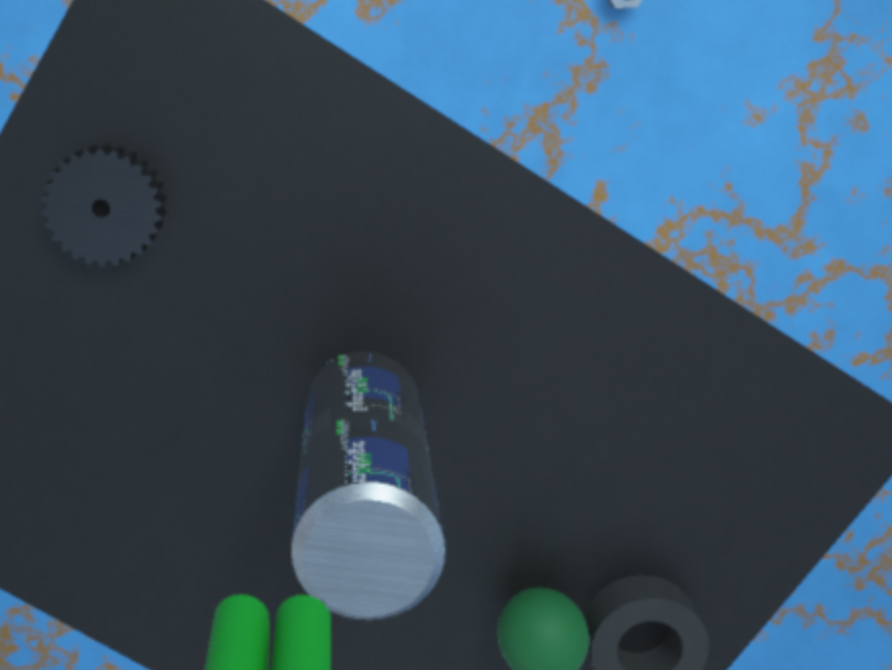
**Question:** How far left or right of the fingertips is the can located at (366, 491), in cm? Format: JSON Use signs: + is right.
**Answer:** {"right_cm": 2.1}

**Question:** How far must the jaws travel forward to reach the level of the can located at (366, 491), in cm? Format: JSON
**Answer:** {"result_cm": 17.0}

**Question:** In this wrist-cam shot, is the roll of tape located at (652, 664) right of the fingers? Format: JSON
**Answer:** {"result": true}

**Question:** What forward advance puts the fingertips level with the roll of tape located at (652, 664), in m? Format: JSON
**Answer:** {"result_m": 0.286}

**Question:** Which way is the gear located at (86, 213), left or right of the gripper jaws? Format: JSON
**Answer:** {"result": "left"}

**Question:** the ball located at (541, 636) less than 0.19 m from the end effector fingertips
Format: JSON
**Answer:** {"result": false}

